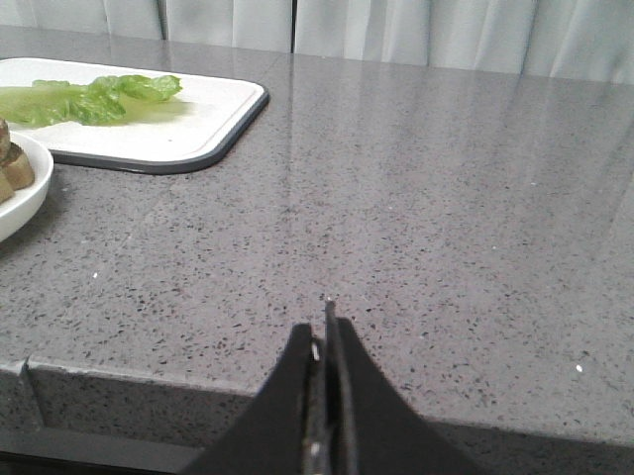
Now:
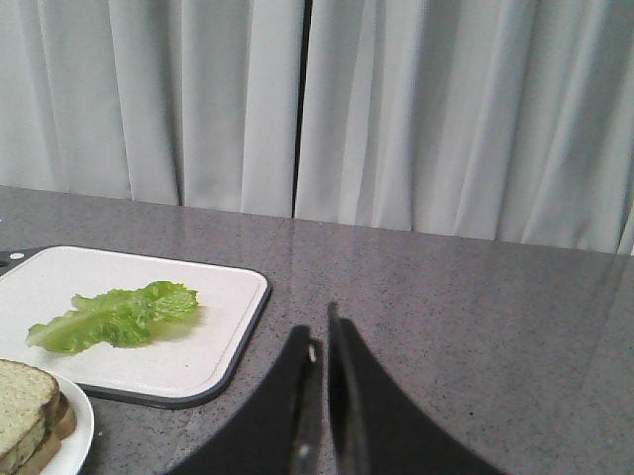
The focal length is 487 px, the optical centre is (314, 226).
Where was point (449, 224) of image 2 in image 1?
[469, 56]
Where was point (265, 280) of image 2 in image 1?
[262, 88]
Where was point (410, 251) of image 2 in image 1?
[426, 79]
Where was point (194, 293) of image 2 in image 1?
[178, 79]
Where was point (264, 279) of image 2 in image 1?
[261, 87]
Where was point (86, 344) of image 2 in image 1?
[50, 121]
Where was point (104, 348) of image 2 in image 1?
[72, 126]
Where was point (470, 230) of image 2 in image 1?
[493, 63]
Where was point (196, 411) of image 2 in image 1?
[183, 177]
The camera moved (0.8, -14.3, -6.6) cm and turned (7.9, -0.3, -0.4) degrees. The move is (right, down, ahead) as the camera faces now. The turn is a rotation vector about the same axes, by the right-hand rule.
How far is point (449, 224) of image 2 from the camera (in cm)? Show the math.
Match in image 1: (469, 56)
Lens distortion: small
Corrected for the turn = (469, 56) rotated by (-7.9, 0.3, 0.4) degrees = (467, 129)
Shift in y = 129 - 224 = -95 px
Pixels from centre = 129 - 226 = -97 px
Depth = (focal length × move down - pixels from centre × move ahead) / shift = (487 × (-14.3) - (-97) × (-6.6)) / (-95) = (-6964.1 - 640.2) / (-95) = -7604.3 / (-95) = 80.0 cm
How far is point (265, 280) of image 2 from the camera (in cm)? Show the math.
Match in image 1: (262, 88)
Lens distortion: small
Corrected for the turn = (262, 88) rotated by (-7.9, 0.3, 0.4) degrees = (267, 158)
Shift in y = 158 - 280 = -122 px
Pixels from centre = 158 - 226 = -68 px
Depth = (focal length × move down - pixels from centre × move ahead) / shift = (487 × (-14.3) - (-68) × (-6.6)) / (-122) = (-6964.1 - 448.8) / (-122) = -7412.9 / (-122) = 60.8 cm
